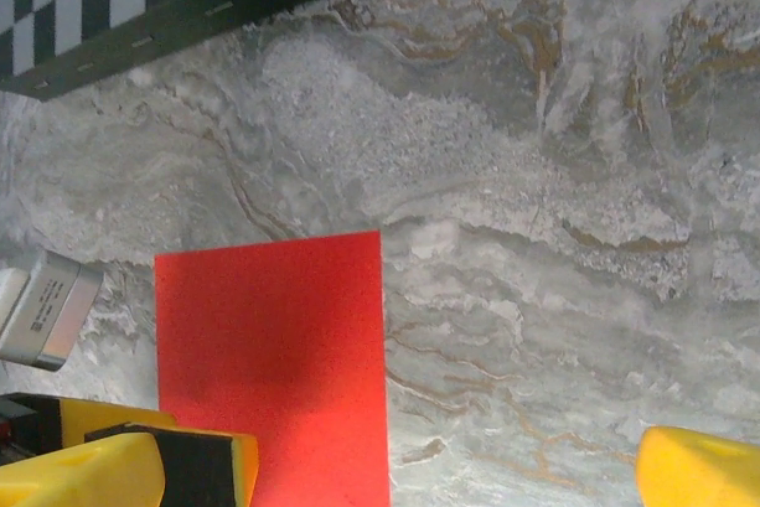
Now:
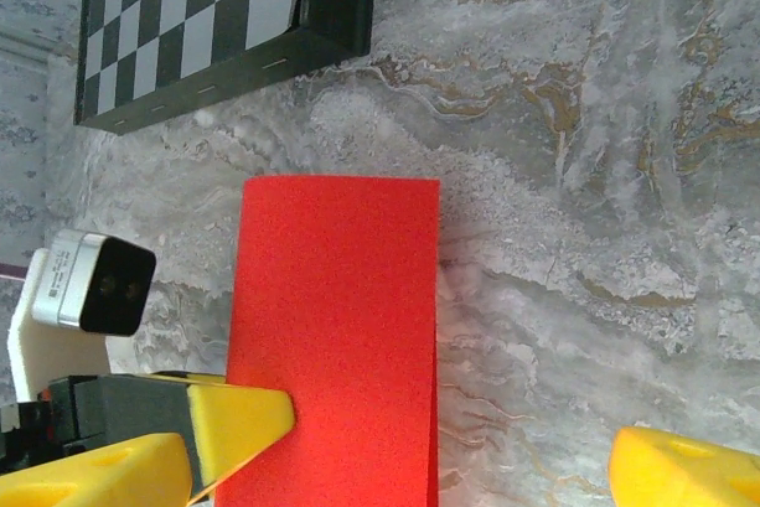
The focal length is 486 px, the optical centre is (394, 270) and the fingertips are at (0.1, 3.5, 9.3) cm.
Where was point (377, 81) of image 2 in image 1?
[336, 26]
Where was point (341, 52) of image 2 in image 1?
out of view
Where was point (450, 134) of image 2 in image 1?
[420, 80]
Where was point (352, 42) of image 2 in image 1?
out of view
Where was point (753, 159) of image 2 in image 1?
[747, 89]
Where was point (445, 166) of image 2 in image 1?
[415, 116]
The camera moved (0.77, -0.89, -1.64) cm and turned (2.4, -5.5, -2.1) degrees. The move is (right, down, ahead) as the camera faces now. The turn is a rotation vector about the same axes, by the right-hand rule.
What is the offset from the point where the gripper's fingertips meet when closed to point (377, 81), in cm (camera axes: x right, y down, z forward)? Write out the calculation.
In image 1: (336, 26)
Lens distortion: small
Without the rotation = (336, 26) rotated by (-2.4, 5.5, 2.1) degrees = (392, 51)
Parallax in y = 51 − 81 = -30 px
Pixels from centre = 51 − 270 = -219 px
Depth = (focal length × move down − pixels from centre × move ahead) ÷ parallax = (486 × (-0.89) − (-219) × (-1.64)) ÷ (-30) = (-432.54 − 359.16) ÷ (-30) = -791.7 ÷ (-30) = 26.4 cm
Right of the camera = (x − centre x) × depth ÷ focal length = (377 − 394) × 26.4 ÷ 486 = -0.9 cm
Down from the camera = (y − centre y) × depth ÷ focal length = (81 − 270) × 26.4 ÷ 486 = -10.3 cm
From the fingertips = (right, down, depth) − fingertips = (-0.9, -10.3, 26.4) − (0.1, 3.5, 9.3) = (-1.0, -13.8, 17.1) cm
Between the fingers? no
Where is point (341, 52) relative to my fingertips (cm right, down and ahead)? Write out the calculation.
In image 1: out of view, so can't triangulate
Estimated depth ≈ 26.7 cm
Right of the camera = (x − centre x) × depth ÷ focal length = (341 − 394) × 26.7 ÷ 486 = -2.9 cm
Down from the camera = (y − centre y) × depth ÷ focal length = (52 − 270) × 26.7 ÷ 486 = -12.0 cm
From the fingertips = (right, down, depth) − fingertips = (-2.9, -12.0, 26.7) − (0.1, 3.5, 9.3) = (-3.0, -15.5, 17.4) cm
Between the fingers? no
